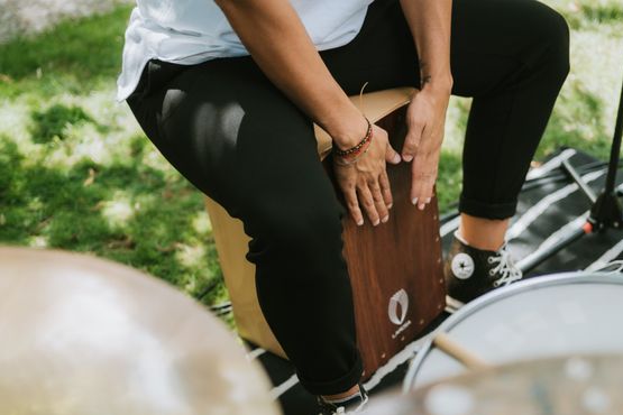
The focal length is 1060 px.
**Measure how far the cajon drum at [367, 254] and the black sneaker at [476, 271] are from each other. Spell it out.**
twenty-seven centimetres

**How wide must the gripper open to fit around the black sneaker at [476, 271]? Spell it out.**
eleven centimetres

**Estimate depth: the cajon drum at [367, 254]. Spell it out.**
one hundred sixty centimetres

